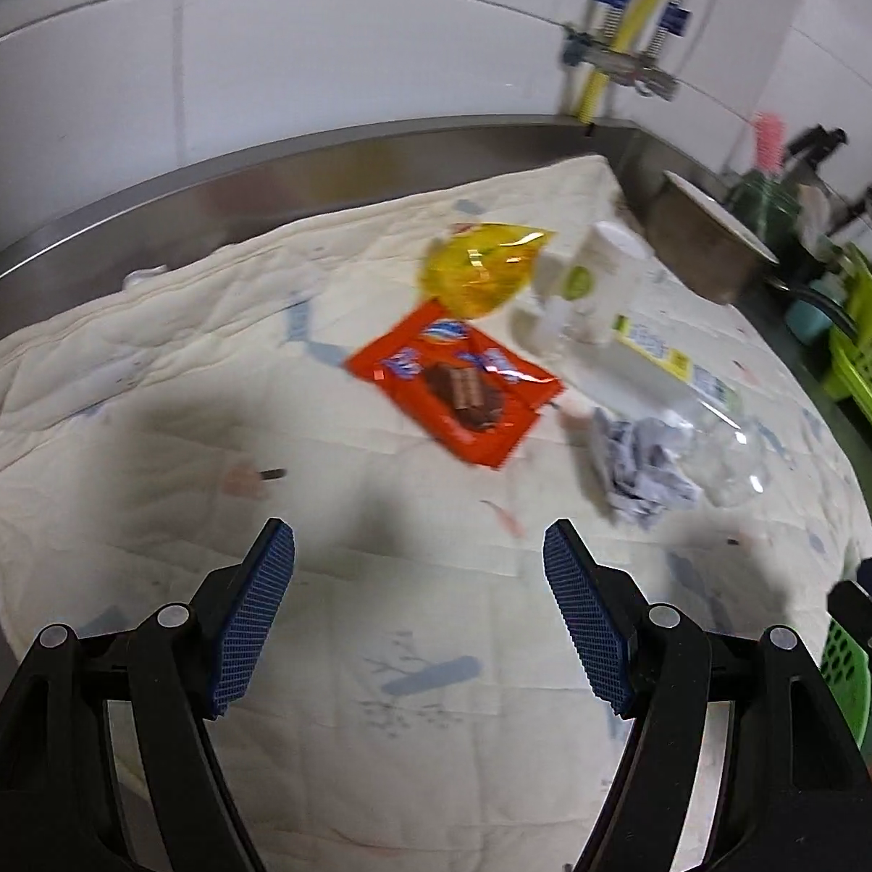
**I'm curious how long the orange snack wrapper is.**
0.106 m

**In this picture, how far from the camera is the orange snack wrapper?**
0.259 m

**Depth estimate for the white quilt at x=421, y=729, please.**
0.168 m

